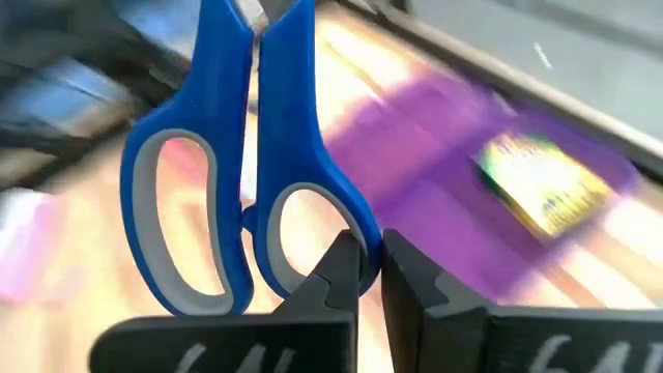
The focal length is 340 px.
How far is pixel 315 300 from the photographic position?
0.203ft

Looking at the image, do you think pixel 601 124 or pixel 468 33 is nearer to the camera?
pixel 601 124

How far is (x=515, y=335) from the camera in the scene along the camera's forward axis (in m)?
0.034

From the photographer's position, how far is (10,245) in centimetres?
44.8

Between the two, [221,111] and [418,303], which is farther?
[221,111]

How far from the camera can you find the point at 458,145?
37.5 centimetres

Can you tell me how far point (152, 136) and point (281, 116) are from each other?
4.1 cm

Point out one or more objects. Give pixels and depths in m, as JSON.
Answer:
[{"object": "purple case", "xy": [445, 166], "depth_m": 0.365}]

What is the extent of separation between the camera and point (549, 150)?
32.9cm

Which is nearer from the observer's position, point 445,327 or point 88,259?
point 445,327

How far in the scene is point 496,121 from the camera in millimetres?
362

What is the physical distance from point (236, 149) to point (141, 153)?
1.18 inches

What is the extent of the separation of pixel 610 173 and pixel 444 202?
15.1 cm

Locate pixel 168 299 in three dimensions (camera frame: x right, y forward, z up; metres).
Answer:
(-0.057, 0.111, -0.038)

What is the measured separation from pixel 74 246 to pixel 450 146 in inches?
19.89

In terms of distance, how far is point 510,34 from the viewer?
1.446 ft

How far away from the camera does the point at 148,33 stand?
1.728 ft

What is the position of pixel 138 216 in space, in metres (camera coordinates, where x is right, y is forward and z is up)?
(-0.064, 0.106, -0.010)
